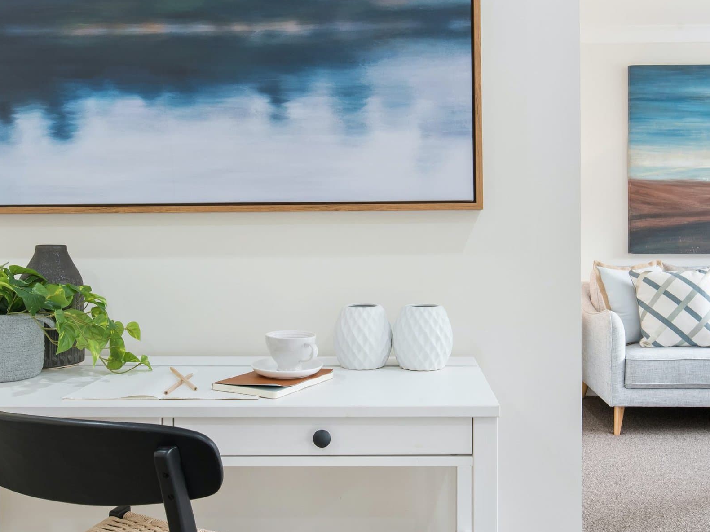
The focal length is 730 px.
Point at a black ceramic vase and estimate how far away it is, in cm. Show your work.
Position in the image: (57, 274)
Edges: (53, 244), (63, 365)
Apparent size = sqrt((63 - 53)**2 + (365 - 244)**2) = 121 px
Real size ~ 24.0 cm
Depth = focal length * real size / apparent size = 730 * 24.0 / 121 = 144.8 cm
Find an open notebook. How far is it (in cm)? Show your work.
Position in the image: (151, 387)
Edges: (67, 394), (254, 396)
Apparent size = sqrt((254 - 67)**2 + (396 - 394)**2) = 187 px
Real size ~ 33.1 cm
Depth = focal length * real size / apparent size = 730 * 33.1 / 187 = 129.2 cm
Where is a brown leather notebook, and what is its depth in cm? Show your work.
Position in the image: (270, 384)
Edges: (212, 387), (334, 374)
Apparent size = sqrt((334 - 212)**2 + (387 - 374)**2) = 123 px
Real size ~ 20.9 cm
Depth = focal length * real size / apparent size = 730 * 20.9 / 123 = 124.0 cm
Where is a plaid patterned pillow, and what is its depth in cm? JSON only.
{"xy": [679, 309], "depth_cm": 308.6}
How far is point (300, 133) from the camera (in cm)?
152.7
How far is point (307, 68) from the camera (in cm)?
152.6
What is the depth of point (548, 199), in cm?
153.4
